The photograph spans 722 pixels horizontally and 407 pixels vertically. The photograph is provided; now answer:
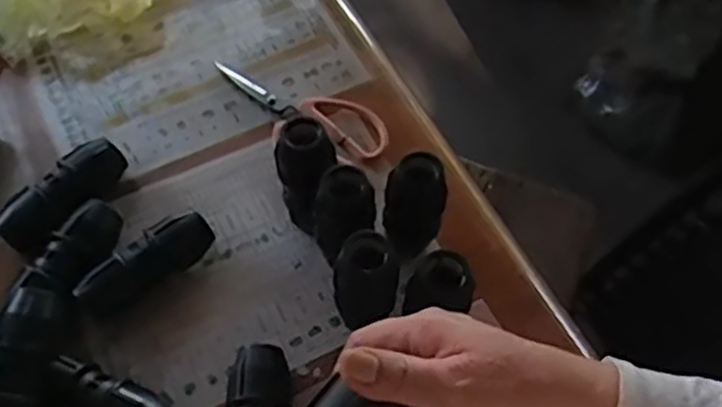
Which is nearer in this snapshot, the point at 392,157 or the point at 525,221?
the point at 392,157

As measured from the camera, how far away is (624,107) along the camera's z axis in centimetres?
157.3

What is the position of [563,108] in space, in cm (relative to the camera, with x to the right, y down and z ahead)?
(53.8, -25.2, 193.1)

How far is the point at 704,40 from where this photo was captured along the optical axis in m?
1.34

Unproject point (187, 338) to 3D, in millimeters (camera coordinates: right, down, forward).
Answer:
(-139, 108, 585)

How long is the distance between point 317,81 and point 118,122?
0.638 feet

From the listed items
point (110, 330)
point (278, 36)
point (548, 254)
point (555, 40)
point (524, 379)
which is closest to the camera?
point (524, 379)

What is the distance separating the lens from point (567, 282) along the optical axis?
3.891 feet

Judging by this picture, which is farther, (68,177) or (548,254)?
(548,254)

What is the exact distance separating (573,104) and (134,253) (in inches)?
61.28

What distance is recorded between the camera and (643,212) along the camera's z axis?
1.78 meters

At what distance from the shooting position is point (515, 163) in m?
1.78

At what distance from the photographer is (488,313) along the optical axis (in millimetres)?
602

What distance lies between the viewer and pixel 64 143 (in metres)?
0.68

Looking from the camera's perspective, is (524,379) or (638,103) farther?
(638,103)

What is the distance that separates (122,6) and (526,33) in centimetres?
138.4

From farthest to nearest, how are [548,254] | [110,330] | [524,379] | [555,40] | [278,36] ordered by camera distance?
[555,40] → [548,254] → [278,36] → [110,330] → [524,379]

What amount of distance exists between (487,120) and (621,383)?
4.920ft

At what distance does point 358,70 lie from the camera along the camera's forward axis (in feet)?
2.38

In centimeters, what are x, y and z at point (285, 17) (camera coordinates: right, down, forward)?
(-7.9, -19.3, 75.7)

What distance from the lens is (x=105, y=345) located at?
22.74 inches

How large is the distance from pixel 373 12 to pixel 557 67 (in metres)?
0.51

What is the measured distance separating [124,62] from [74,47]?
0.06 metres
